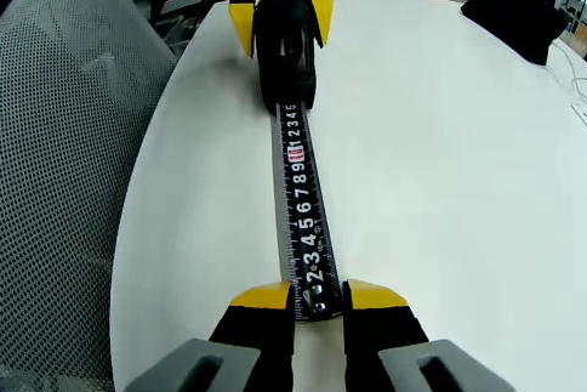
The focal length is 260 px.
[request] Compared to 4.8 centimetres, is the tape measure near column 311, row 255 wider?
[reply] no
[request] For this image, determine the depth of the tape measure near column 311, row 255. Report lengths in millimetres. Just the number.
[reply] 122
